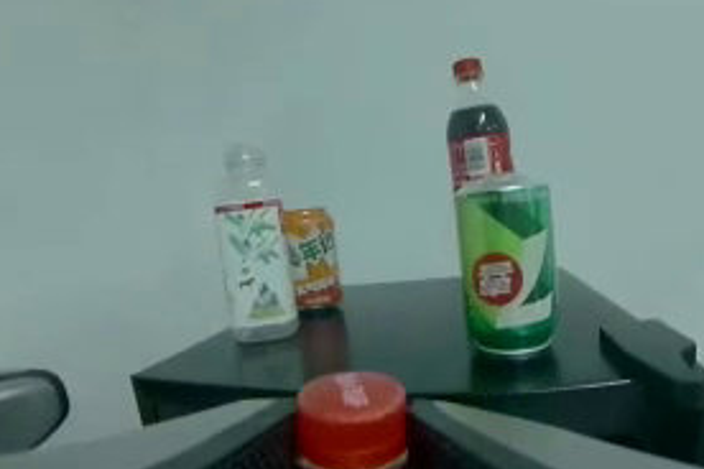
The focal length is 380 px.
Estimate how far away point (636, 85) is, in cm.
59.9
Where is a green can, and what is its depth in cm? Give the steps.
Position in the image: (503, 212)
Edge pixels: (463, 268), (555, 262)
Span in the image = sqrt((555 - 463)^2 + (268 - 262)^2) = 92 px
Physical span: about 5.8 cm
Depth = focal length * physical span / span in the image = 380 * 5.8 / 92 = 24.0 cm
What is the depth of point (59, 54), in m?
0.726
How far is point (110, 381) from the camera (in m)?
0.764
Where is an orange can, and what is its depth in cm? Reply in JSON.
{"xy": [309, 230], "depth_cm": 40.7}
